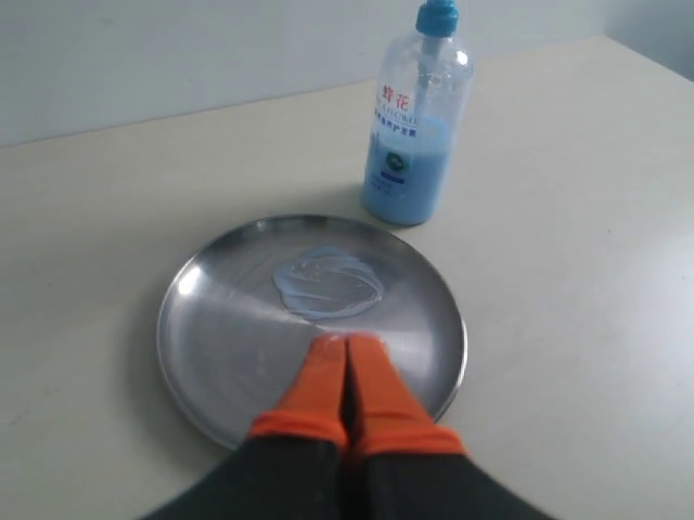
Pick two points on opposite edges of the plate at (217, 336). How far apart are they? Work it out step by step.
True span ≈ 25.5 cm
Edge pixels: (156, 346), (455, 304)
Apparent span = √((455 − 156)² + (346 − 304)²) = 302 px
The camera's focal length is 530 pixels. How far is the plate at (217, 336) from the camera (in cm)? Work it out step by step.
Depth = focal length × true span / apparent span = 530 × 25.5 / 302 = 44.8 cm
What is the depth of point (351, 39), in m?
0.742
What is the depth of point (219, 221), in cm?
55.0
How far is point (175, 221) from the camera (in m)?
0.544
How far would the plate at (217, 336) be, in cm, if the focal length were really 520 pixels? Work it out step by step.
Depth = focal length × true span / apparent span = 520 × 25.5 / 302 = 43.9 cm
